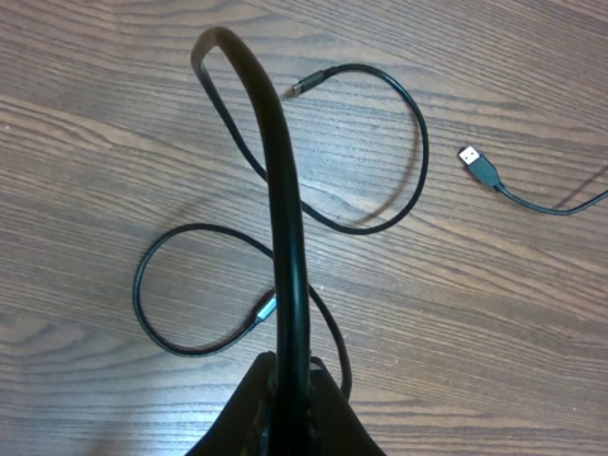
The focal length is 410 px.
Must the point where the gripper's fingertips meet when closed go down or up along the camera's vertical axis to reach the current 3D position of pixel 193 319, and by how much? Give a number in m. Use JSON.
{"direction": "down", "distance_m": 0.041}

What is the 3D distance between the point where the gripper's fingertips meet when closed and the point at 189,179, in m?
0.258

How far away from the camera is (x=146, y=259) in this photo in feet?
1.061

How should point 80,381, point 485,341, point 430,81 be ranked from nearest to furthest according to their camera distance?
point 80,381, point 430,81, point 485,341

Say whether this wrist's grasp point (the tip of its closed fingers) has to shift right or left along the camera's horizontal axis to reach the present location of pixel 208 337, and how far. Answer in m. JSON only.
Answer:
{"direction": "left", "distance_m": 0.076}

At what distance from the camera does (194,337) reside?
0.337m

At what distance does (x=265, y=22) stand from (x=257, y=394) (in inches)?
12.69

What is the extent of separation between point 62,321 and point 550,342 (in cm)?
43.6

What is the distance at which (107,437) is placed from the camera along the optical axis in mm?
330

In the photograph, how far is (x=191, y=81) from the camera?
32.1 cm

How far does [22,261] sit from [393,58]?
34.0 cm

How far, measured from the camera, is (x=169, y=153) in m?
0.323

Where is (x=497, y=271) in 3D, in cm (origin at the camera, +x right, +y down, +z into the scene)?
(17.8, 4.0, 38.2)

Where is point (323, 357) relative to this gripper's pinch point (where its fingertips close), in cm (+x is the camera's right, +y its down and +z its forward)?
(2.0, 7.9, 26.3)

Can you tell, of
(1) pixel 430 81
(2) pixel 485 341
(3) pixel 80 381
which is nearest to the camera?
(3) pixel 80 381

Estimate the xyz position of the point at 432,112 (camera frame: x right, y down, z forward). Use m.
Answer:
(0.111, -0.101, 0.359)

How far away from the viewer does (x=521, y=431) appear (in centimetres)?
40.0

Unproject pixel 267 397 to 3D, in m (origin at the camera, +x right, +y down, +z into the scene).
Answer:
(-0.007, 0.031, 0.075)

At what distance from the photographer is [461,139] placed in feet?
1.200

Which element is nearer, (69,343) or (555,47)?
(69,343)

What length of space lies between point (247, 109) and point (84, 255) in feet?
0.567

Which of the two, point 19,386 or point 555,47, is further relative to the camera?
point 555,47

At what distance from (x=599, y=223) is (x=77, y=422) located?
0.498m

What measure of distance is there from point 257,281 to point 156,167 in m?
0.123

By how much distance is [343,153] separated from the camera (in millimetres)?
348

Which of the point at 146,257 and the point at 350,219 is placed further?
the point at 350,219

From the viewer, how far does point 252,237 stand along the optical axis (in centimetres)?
33.9
